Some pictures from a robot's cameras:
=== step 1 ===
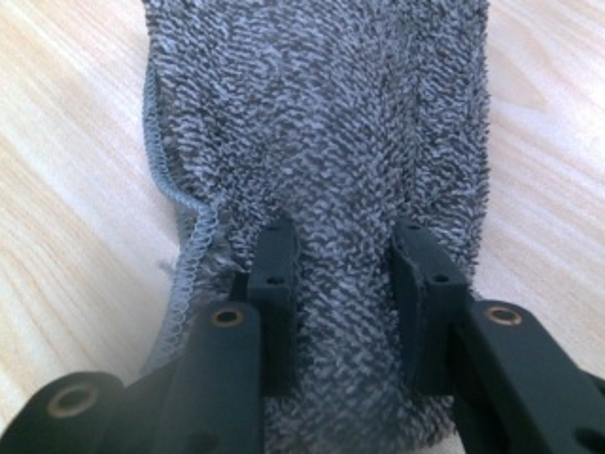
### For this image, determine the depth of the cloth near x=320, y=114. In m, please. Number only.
0.103

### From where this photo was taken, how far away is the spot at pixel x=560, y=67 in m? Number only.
0.145

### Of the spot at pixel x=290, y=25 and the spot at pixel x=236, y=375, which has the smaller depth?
spot at pixel x=236, y=375

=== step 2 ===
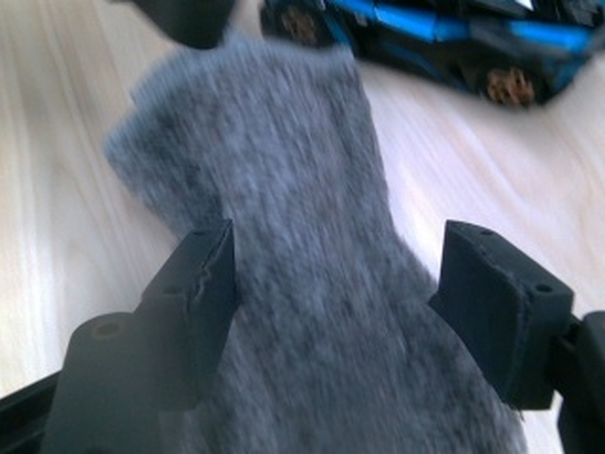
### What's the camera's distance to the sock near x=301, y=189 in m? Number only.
0.117

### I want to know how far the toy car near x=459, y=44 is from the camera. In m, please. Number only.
0.150

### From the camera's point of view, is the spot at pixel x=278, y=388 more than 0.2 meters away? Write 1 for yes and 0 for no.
0

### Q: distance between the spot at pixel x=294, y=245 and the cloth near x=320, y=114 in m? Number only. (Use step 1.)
0.035

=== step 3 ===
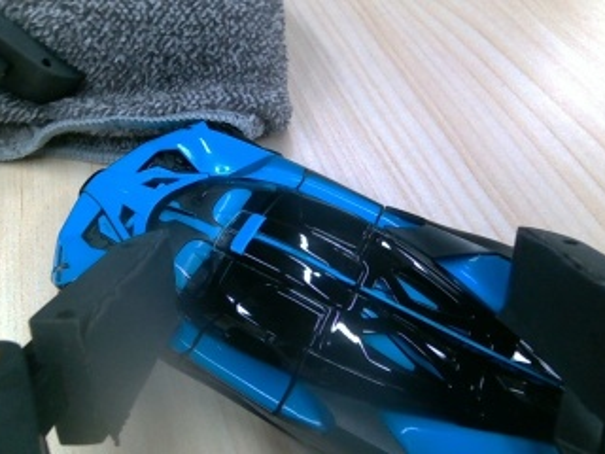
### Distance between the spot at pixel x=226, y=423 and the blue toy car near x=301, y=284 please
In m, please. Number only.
0.050

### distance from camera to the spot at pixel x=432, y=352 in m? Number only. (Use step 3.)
0.084

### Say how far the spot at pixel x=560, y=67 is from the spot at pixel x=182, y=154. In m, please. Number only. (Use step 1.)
0.136

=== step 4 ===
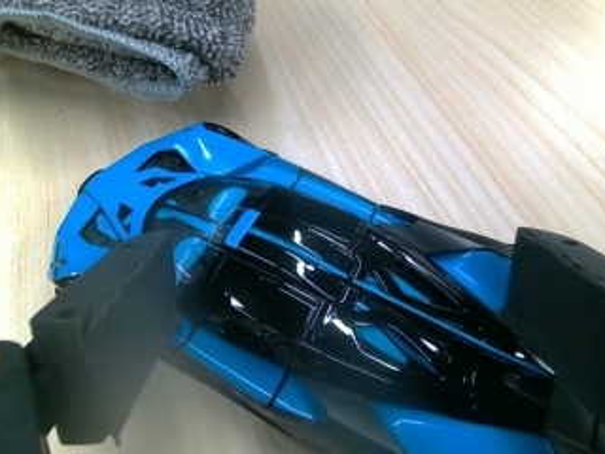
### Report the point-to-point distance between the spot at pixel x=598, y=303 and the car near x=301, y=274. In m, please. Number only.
0.051

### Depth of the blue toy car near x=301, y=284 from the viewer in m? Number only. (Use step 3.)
0.089

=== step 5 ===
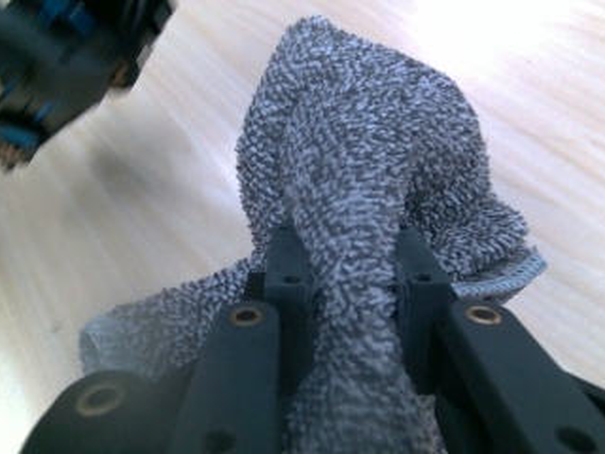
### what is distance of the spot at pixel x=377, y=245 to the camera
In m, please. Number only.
0.085

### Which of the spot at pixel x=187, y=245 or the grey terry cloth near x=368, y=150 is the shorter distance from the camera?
grey terry cloth near x=368, y=150

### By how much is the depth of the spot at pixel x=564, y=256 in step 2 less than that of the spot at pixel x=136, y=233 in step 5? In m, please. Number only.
0.081

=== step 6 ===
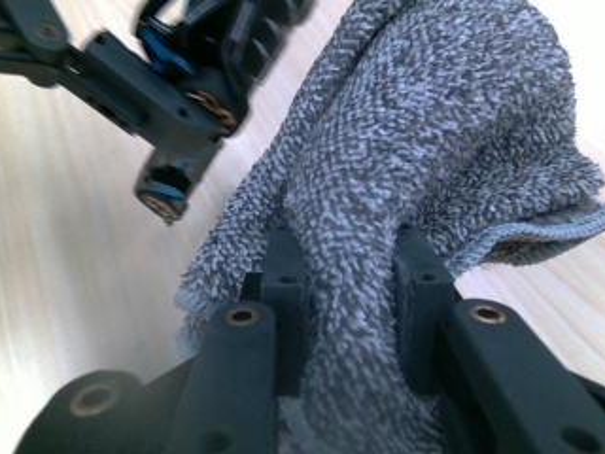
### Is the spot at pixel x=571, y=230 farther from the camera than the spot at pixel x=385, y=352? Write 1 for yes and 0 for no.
1

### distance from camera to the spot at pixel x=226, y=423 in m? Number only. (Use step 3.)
0.110

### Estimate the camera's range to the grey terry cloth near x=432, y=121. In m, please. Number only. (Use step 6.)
0.083

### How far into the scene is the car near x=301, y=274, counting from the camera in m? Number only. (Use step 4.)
0.086

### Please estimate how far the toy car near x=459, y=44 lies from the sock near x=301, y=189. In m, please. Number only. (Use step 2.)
0.088

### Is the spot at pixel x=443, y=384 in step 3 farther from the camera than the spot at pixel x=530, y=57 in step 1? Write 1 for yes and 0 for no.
0

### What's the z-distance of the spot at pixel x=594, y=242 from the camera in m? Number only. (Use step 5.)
0.191

